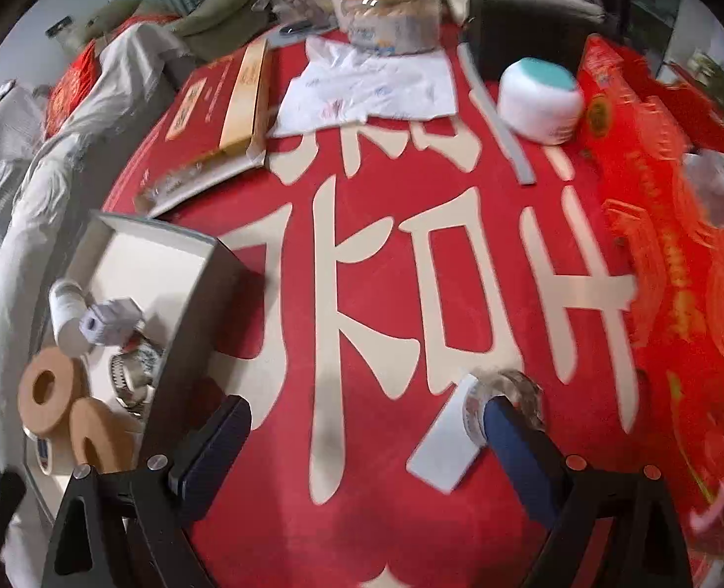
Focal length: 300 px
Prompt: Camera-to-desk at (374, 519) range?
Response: About 11.3 cm.

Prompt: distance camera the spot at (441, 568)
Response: That's 9.6 cm.

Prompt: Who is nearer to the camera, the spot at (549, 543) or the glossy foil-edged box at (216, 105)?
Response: The spot at (549, 543) is closer.

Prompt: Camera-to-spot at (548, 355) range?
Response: 12.7 cm from the camera.

